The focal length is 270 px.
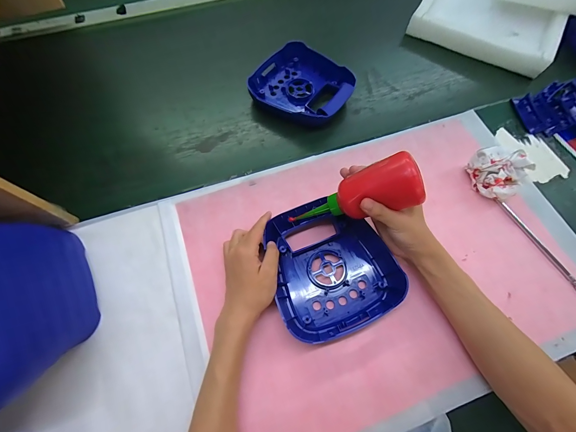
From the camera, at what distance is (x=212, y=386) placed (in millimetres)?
297

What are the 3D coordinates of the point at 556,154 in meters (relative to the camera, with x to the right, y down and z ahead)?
(0.481, -0.109, 0.490)

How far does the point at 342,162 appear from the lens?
1.548 ft

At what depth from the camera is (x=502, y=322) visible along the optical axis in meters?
0.326

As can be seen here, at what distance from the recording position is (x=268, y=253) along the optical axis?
0.360 meters

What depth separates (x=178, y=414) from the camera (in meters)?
0.333

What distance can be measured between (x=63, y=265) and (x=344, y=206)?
371 mm

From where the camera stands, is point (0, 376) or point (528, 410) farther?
point (528, 410)

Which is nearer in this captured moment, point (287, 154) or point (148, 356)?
point (148, 356)

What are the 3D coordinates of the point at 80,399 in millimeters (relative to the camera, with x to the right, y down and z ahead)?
(-257, 227, 339)

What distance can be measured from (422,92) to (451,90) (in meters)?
0.062

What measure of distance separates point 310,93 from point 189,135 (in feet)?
0.825

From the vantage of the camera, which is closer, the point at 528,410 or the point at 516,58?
the point at 528,410

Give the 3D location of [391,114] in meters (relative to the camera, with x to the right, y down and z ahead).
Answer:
(0.203, -0.200, 0.536)

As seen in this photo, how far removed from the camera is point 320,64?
1.839ft

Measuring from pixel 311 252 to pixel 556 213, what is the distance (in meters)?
0.406

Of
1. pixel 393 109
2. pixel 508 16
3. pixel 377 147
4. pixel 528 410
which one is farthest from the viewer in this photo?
pixel 508 16

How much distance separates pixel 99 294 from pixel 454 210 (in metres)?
0.552

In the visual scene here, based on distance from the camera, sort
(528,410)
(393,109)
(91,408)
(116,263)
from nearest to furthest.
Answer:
(528,410), (91,408), (116,263), (393,109)

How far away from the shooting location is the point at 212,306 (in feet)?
1.246

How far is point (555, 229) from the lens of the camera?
44.7cm

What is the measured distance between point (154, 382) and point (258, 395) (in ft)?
0.441

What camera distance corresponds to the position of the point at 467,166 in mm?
457
